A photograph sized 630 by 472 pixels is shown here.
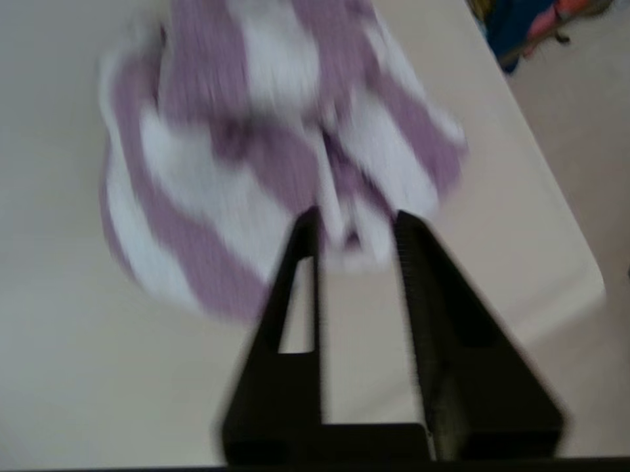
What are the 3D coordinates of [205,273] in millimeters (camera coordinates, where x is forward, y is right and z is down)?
(187, -48, 17)

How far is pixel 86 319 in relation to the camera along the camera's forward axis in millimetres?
224

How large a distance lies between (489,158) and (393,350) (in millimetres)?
118

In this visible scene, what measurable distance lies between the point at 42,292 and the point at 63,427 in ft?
0.249

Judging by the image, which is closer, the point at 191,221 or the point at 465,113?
the point at 191,221

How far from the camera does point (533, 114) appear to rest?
1062 mm

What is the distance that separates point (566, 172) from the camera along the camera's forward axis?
3.582 ft

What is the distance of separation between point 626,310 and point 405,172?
1320 millimetres

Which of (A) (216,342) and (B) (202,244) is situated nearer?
(B) (202,244)

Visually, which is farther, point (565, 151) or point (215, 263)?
point (565, 151)

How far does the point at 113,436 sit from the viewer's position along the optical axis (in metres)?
0.233

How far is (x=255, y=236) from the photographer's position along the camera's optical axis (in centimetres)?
17.9

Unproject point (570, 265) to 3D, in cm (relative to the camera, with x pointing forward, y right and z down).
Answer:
(23.4, 14.6, 1.7)

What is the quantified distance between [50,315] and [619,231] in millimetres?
1338

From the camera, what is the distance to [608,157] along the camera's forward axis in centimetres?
109.1

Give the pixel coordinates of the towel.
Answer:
[249, 151]

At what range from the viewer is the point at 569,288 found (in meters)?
0.234

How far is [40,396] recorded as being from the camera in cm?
22.9

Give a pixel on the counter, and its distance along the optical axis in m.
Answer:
(6,261), 0.219 m
